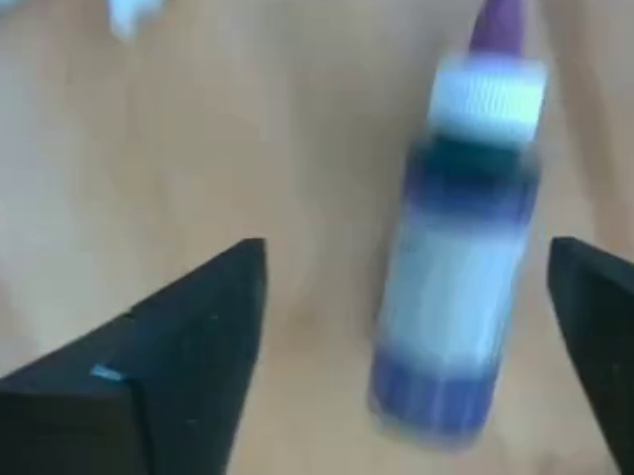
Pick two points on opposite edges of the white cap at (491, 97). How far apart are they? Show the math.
Physical size ≈ 2.6 cm
Opposite edges: (433, 89), (542, 105)
Apparent size = √((542 - 433)² + (105 - 89)²) = 110 px
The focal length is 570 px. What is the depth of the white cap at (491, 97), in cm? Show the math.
Distance = focal length · physical size / apparent size = 570 · 2.6 / 110 = 13.5 cm
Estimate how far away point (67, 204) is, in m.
0.168
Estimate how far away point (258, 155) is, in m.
0.164
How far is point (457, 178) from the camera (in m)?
0.132
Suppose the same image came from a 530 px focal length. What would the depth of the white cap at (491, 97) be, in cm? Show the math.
Distance = focal length · physical size / apparent size = 530 · 2.6 / 110 = 12.5 cm
